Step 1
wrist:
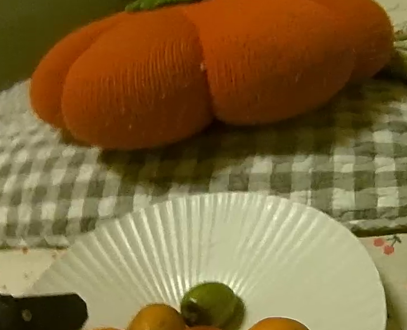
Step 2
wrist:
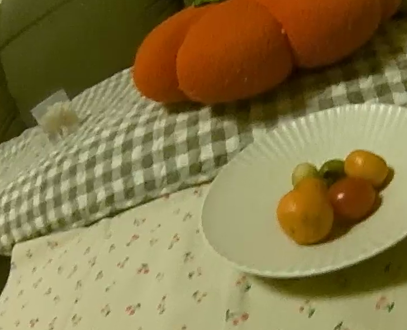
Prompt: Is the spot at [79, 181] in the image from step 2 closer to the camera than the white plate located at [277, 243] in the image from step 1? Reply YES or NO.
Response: NO

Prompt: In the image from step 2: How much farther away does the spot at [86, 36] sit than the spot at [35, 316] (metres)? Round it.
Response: 0.58

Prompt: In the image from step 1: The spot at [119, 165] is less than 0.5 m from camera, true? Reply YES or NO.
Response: YES

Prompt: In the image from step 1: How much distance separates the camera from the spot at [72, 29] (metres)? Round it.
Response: 0.87

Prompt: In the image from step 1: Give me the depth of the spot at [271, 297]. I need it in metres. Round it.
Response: 0.23

